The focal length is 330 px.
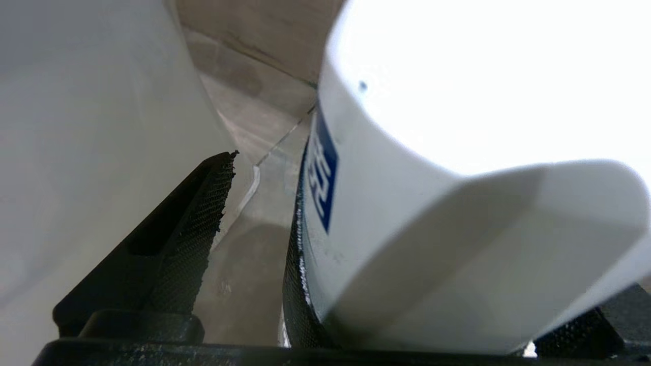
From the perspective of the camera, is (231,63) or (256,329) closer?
(256,329)

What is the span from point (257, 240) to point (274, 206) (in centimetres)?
4.0

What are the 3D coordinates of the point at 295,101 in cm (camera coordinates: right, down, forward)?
(-4.0, -10.0, 41.1)

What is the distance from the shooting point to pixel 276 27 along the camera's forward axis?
397mm

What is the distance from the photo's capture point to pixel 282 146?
1.186 feet

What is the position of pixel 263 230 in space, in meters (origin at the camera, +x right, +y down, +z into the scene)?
(-0.058, 0.044, 0.294)

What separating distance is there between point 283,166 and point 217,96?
136 millimetres

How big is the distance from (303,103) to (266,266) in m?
0.22

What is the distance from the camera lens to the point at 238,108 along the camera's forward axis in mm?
391

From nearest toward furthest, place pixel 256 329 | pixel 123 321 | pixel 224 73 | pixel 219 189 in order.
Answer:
pixel 123 321
pixel 219 189
pixel 256 329
pixel 224 73

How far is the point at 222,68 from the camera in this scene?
1.419ft

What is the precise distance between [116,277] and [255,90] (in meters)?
0.37

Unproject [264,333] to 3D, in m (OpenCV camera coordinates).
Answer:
(-0.047, 0.113, 0.242)

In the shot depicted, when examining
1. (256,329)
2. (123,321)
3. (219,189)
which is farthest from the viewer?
(256,329)

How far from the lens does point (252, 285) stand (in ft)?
0.86

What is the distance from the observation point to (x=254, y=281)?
26.4 centimetres

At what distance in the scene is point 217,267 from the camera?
268mm

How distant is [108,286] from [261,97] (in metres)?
0.37

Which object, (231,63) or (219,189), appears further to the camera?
(231,63)

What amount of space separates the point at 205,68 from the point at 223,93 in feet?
0.18

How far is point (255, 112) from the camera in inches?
15.34

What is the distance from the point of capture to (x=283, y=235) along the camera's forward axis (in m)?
0.29
